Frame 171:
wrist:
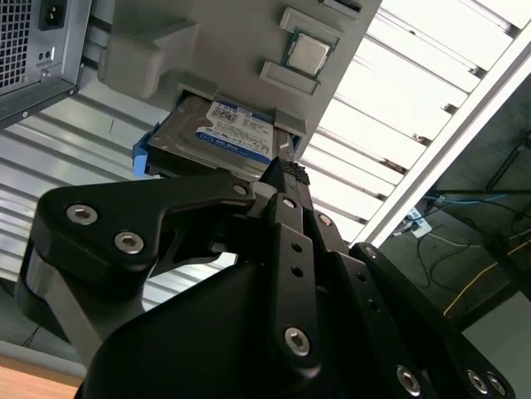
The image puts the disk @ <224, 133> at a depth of 25.4 cm.
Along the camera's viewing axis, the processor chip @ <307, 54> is 29.8 cm out.
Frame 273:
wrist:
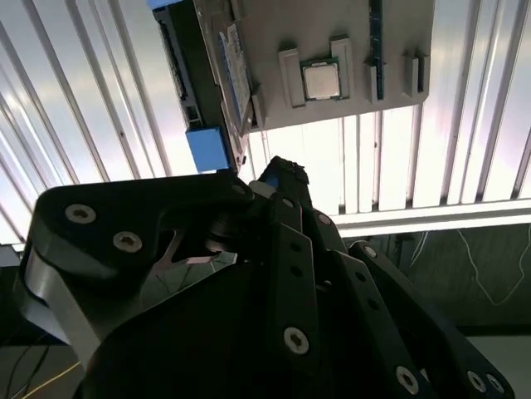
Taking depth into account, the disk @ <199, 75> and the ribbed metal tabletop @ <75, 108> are 24.7 cm apart.
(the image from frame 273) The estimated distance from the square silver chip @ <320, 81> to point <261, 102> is 5.9 cm.
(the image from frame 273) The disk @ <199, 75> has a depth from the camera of 17.8 cm.
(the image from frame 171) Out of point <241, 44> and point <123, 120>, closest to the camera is point <241, 44>.
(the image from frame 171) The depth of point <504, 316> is 158.6 cm.
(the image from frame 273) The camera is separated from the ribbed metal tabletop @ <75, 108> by 35.4 cm.
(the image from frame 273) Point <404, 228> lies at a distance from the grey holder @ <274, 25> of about 28.3 cm.
